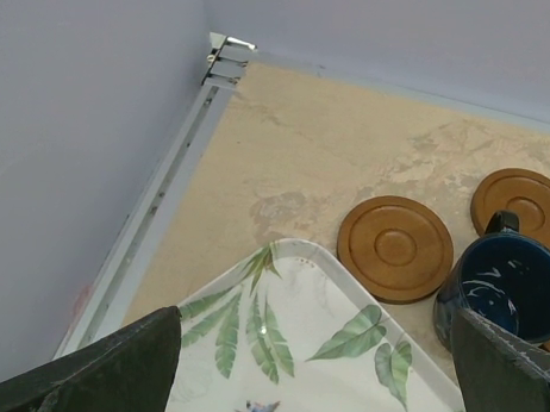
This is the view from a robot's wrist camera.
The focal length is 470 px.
[request] Is a left pan the correct fix for the navy cup @ (507, 279) being off-centre?
[reply] no
[request] Which direction in the picture, right or left, would the navy cup @ (507, 279) travel if it were pushed directly toward the gripper?
[reply] left
